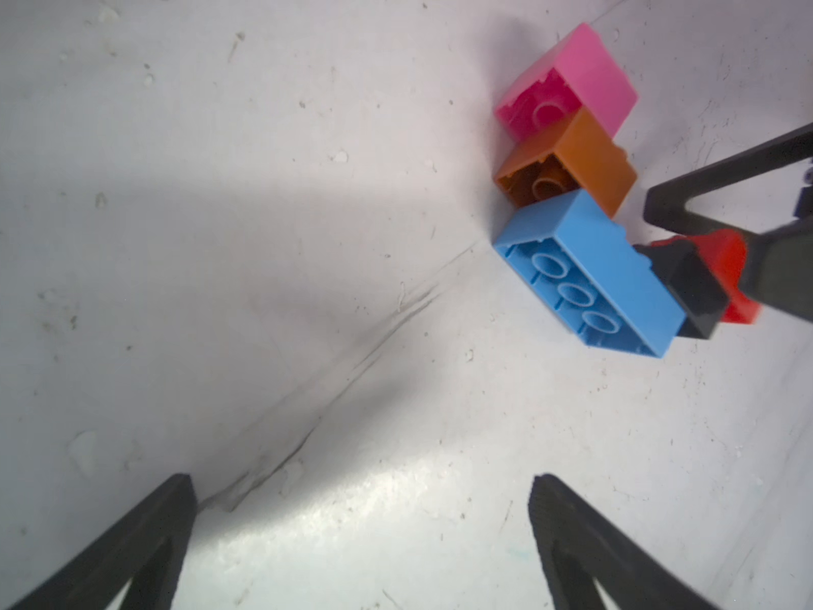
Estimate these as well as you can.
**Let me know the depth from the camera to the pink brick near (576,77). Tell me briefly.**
The camera is 0.111 m from the pink brick near (576,77).

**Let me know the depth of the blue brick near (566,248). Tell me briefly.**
The camera is 0.110 m from the blue brick near (566,248).

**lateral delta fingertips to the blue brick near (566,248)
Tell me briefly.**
It's 0.064 m to the right.

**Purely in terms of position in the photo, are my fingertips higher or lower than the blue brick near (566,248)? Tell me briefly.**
The fingertips are lower in the photo.

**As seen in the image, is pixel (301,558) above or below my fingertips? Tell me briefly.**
In the image, pixel (301,558) is below the fingertips.

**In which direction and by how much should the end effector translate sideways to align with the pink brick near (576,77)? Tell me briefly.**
That's 0.068 m to the right.

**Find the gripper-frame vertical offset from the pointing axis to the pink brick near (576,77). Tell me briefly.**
Go 0.098 m up.

